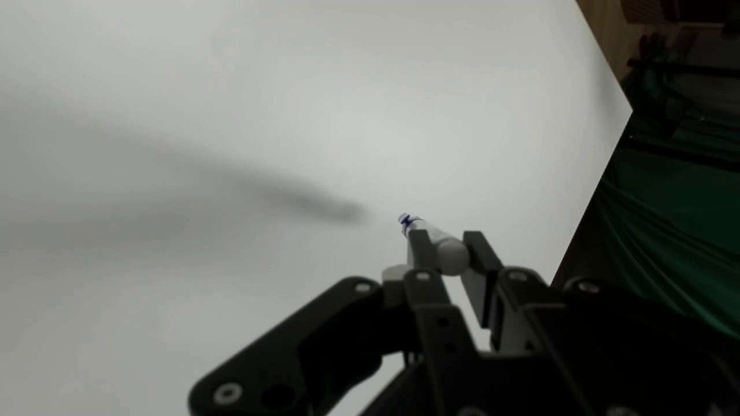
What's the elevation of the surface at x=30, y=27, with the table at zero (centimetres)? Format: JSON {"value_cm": 0.0}
